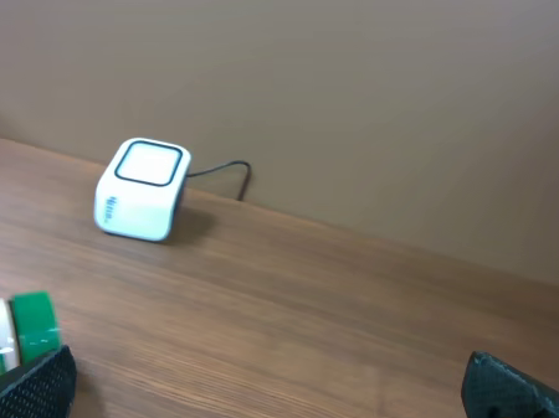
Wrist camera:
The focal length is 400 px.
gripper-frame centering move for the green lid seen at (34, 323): 14.7 centimeters to the left and 8.9 centimeters down
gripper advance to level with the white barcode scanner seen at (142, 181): 37.6 centimeters
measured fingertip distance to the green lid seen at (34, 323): 21.4 centimeters
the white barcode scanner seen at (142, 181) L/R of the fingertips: left
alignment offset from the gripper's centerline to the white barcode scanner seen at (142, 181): 15.2 centimeters to the left and 8.1 centimeters down
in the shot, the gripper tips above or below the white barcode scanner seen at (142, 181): below
